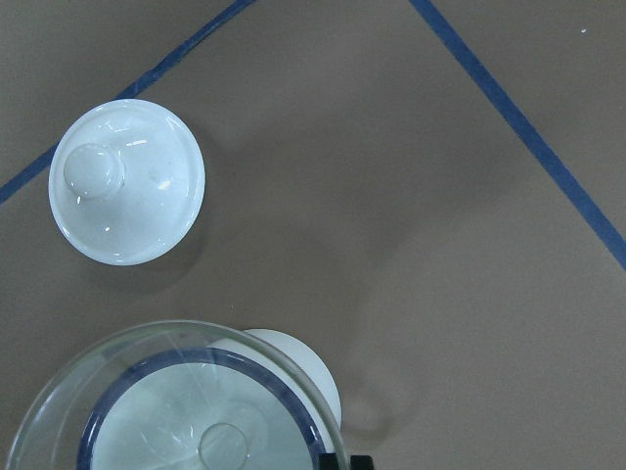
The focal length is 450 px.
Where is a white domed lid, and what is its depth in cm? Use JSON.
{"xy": [127, 181], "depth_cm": 27.1}
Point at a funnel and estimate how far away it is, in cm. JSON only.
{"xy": [181, 397], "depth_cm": 19.3}
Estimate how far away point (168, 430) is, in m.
0.192
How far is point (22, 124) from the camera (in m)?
0.317
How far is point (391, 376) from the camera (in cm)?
26.6
